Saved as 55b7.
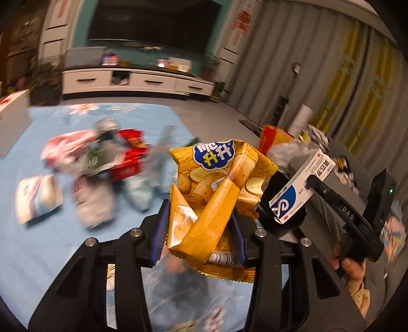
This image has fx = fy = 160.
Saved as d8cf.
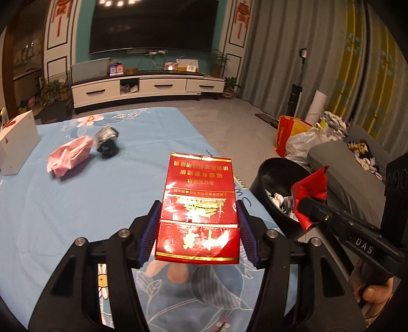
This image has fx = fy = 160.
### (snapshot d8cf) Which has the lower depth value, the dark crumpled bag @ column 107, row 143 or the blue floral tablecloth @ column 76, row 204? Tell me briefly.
That's the blue floral tablecloth.

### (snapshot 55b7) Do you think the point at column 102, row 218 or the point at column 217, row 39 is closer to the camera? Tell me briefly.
The point at column 102, row 218 is closest.

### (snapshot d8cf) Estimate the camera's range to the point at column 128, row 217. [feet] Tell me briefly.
Approximately 0.7 ft.

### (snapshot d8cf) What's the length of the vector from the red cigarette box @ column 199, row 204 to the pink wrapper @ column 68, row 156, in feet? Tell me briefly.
Around 1.0 ft.

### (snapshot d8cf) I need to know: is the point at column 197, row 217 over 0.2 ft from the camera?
yes

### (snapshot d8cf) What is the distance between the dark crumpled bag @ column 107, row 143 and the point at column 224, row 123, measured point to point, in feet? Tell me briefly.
I'd say 4.7 ft.

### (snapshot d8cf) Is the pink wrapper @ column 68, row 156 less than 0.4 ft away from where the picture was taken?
no

